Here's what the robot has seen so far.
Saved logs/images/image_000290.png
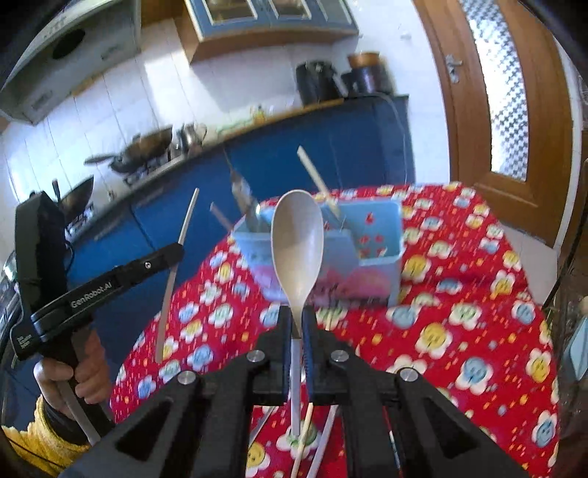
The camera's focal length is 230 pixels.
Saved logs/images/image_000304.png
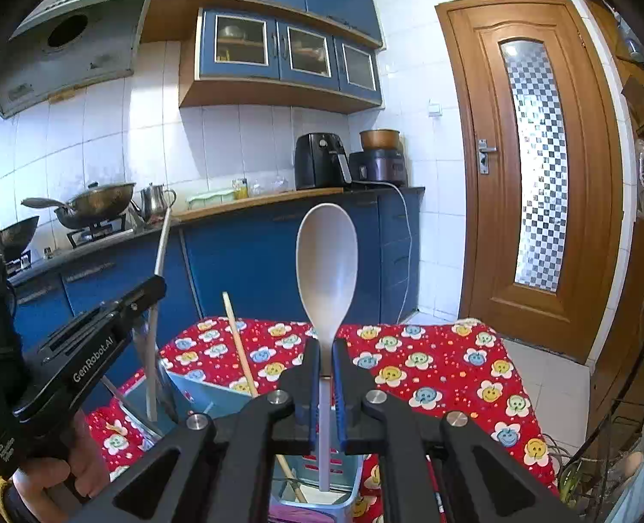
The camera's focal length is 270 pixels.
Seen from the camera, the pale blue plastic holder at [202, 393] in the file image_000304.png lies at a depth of 183 mm.
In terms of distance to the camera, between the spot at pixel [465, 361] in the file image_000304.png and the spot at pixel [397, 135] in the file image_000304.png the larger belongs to the spot at pixel [397, 135] in the file image_000304.png.
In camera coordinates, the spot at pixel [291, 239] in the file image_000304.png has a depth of 887 mm.
